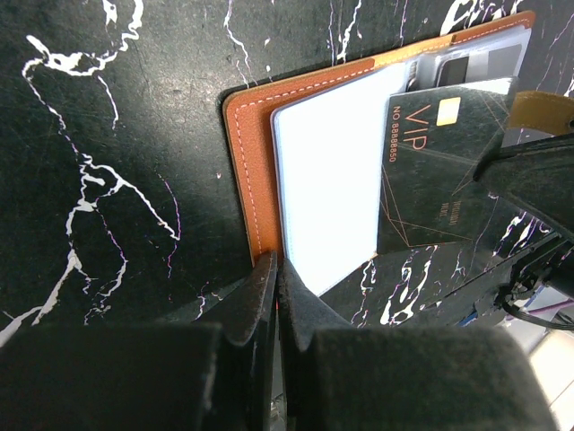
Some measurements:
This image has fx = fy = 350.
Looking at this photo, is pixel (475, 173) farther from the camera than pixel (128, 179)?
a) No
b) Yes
b
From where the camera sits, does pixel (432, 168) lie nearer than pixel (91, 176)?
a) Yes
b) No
b
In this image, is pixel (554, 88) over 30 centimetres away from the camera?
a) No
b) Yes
a
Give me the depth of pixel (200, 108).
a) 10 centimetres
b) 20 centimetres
a
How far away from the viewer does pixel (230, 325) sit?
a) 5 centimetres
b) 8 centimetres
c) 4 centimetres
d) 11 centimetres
b
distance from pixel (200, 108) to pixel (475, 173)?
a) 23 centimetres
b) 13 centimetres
b
